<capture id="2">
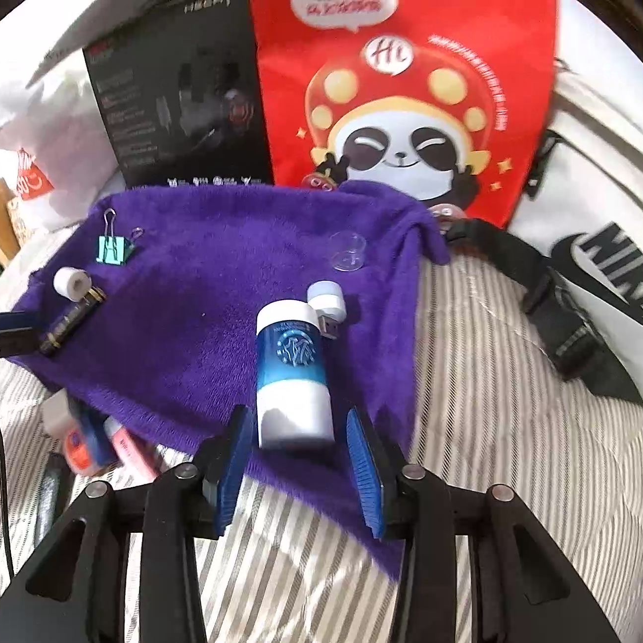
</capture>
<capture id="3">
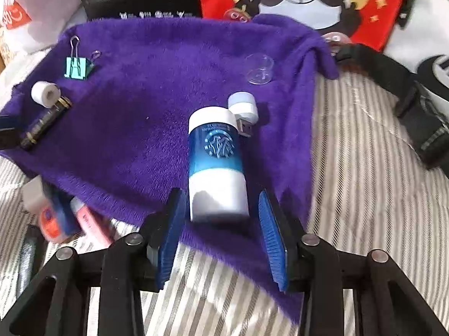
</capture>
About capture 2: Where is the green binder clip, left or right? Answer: left
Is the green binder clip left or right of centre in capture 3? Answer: left
